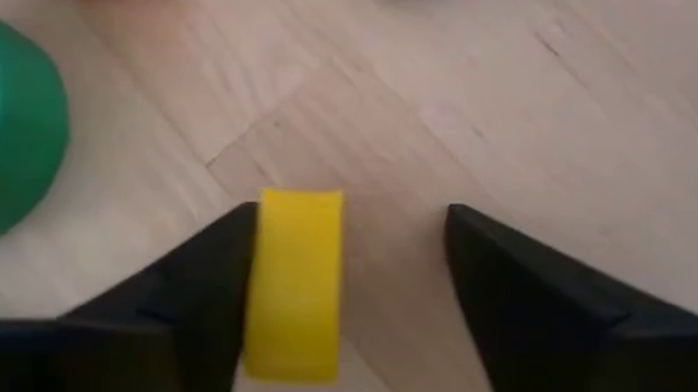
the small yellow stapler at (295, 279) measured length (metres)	0.035
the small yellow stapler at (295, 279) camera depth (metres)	0.089
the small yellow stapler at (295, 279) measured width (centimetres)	1.7
